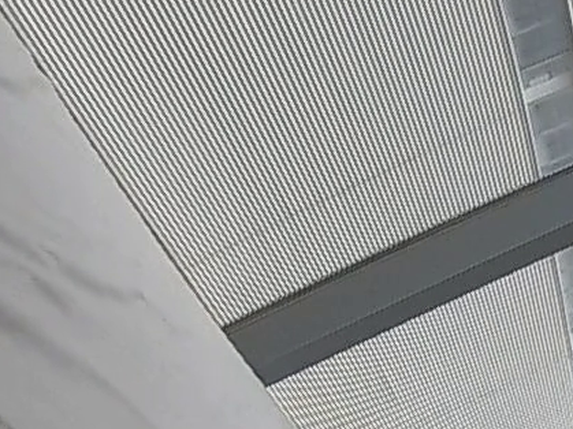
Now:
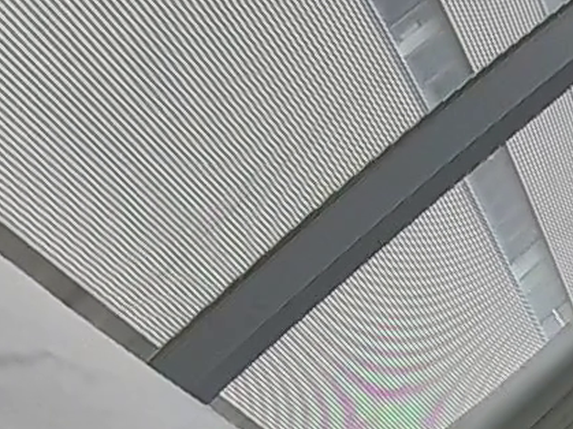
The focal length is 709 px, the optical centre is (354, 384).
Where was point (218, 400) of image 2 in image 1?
[268, 392]
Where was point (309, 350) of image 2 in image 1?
[380, 364]
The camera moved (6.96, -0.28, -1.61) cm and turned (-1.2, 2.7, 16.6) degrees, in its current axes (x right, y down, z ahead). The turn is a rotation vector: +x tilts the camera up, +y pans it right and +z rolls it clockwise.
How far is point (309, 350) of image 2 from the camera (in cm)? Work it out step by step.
Match in image 1: (380, 364)
Lens distortion: small
Corrected for the turn = (380, 364) rotated by (1.2, -2.7, -16.6) degrees = (338, 348)
Parallax in x = 338 - 309 = 29 px
Pixels from centre = 338 - 354 = -16 px
Depth = (focal length * move right - pixels from centre * move ahead) / parallax = (709 * 6.96 - (-16) * (-1.61)) / 29 = (4934.64 - 25.76) / 29 = 4908.88 / 29 = 169.3 cm
